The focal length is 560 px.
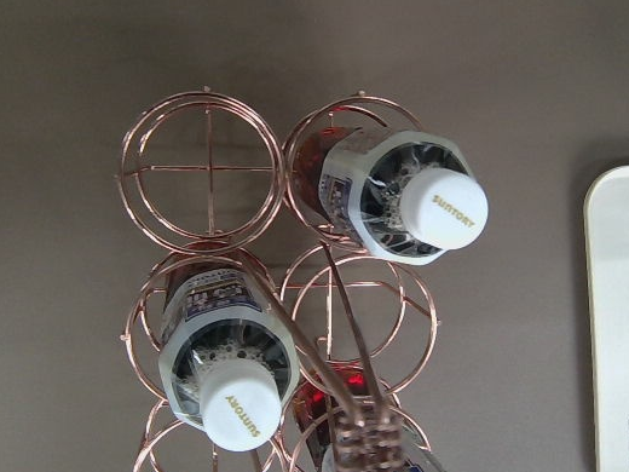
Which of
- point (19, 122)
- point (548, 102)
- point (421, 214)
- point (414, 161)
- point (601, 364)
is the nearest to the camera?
point (421, 214)

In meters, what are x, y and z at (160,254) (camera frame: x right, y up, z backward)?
(-0.121, -0.015, -0.445)

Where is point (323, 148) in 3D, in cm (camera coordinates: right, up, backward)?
(0.6, 5.5, -35.0)

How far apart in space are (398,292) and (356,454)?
0.274 metres

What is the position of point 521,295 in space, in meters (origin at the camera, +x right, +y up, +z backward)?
(0.175, -0.050, -0.472)

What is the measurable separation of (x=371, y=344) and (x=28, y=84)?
33.5 cm

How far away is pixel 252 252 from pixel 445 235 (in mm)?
234

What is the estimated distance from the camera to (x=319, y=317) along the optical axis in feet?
1.514

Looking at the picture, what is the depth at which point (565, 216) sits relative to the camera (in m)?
0.467

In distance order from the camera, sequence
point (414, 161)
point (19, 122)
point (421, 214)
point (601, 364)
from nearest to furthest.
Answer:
point (421, 214) → point (414, 161) → point (19, 122) → point (601, 364)

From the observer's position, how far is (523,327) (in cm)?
47.6

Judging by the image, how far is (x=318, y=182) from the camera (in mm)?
340

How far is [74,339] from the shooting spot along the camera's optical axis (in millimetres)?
448

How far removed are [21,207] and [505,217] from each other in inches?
15.07

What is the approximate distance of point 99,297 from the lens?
1.461 ft

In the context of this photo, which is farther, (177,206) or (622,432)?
(622,432)

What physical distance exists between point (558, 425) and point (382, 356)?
0.554 feet

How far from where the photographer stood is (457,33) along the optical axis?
17.41 inches

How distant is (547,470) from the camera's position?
1.617 ft

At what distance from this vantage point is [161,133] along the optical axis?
434mm

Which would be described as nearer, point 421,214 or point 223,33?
point 421,214

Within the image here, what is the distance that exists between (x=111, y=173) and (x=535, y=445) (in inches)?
16.55

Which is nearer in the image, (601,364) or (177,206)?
(177,206)
